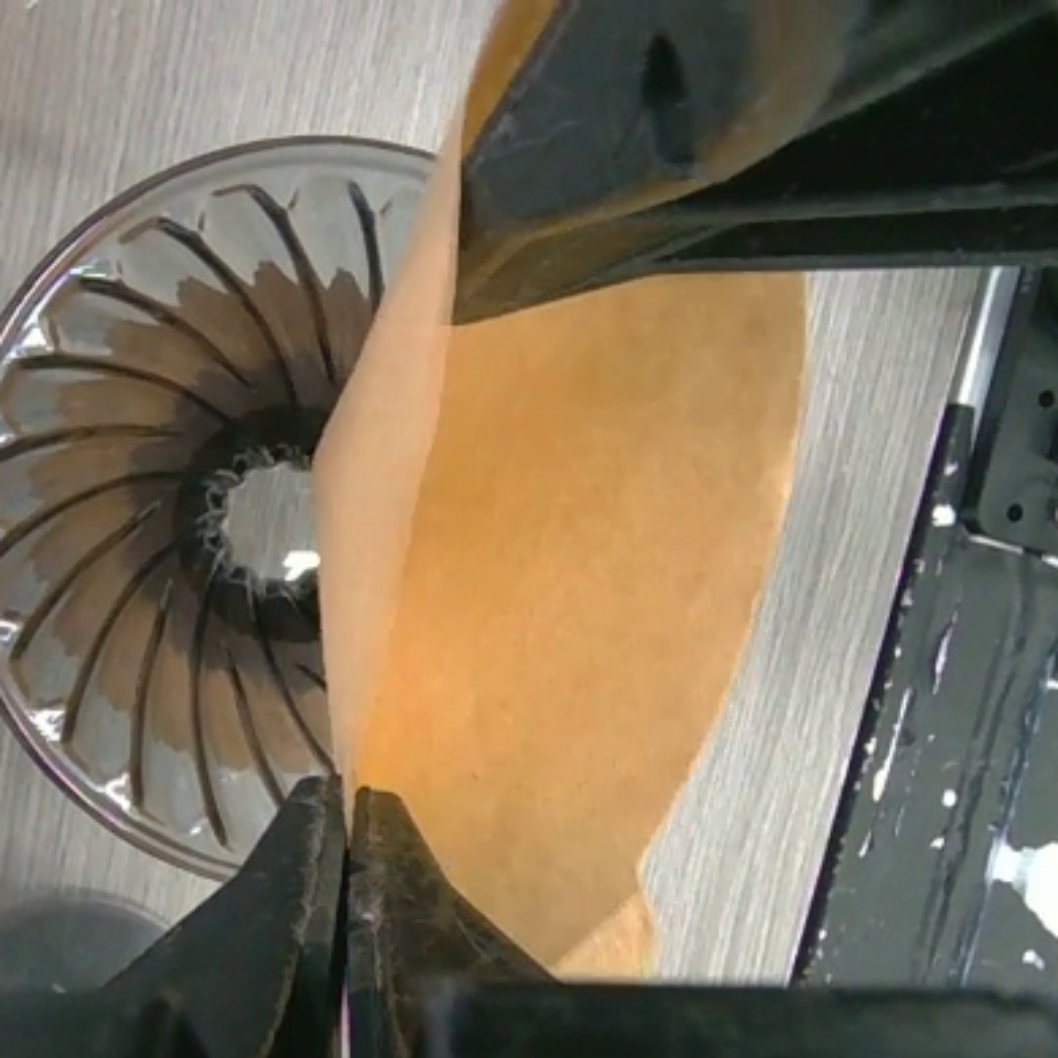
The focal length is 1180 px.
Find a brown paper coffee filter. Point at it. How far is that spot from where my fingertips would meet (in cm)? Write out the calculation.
Where the fingertips would meet: pixel (340, 799), depth ≈ 14.9 cm
Brown paper coffee filter: pixel (557, 448), depth ≈ 15.3 cm
Forward = object depth − fingertip depth = 15.3 − 14.9 = 0.4 cm
Right of the fingertips ≈ 2.8 cm
Down from the fingertips ≈ -4.5 cm
Straight-line distance = √(forward² + right² + down²) = √(0.4² + 2.8² + (-4.5)²) = 5.3 cm
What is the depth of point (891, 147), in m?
0.10
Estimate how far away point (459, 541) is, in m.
0.15
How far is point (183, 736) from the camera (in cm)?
19.5
